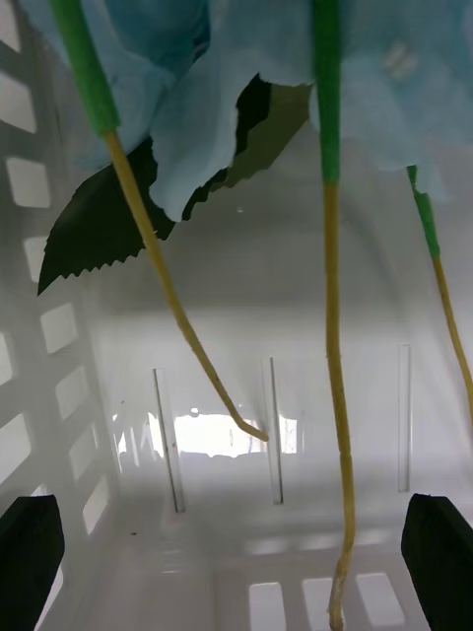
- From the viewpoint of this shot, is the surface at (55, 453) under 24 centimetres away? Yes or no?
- Yes
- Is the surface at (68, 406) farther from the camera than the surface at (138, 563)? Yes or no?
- No
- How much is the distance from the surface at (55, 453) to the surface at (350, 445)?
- 12.6 centimetres
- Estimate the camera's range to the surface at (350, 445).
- 17.9 centimetres
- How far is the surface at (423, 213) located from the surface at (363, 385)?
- 7.6 centimetres
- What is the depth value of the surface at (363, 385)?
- 17.2 centimetres
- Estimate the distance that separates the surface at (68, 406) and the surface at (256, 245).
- 9.9 centimetres
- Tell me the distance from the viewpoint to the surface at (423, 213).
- 15.5 centimetres
